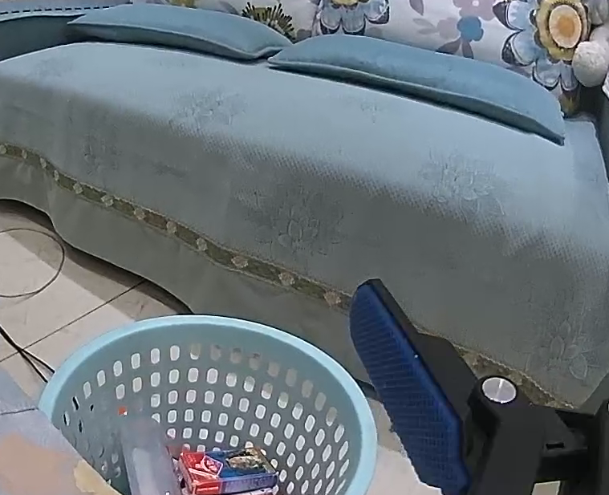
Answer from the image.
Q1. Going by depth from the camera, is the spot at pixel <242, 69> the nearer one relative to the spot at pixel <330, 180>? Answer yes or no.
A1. no

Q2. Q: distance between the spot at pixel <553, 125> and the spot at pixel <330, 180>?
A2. 0.499 m

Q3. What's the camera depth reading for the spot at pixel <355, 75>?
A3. 0.990 m

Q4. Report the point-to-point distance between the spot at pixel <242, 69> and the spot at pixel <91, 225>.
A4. 0.471 m

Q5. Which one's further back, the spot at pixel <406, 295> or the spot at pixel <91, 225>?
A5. the spot at pixel <91, 225>

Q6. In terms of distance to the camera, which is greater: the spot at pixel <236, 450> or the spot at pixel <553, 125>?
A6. the spot at pixel <553, 125>

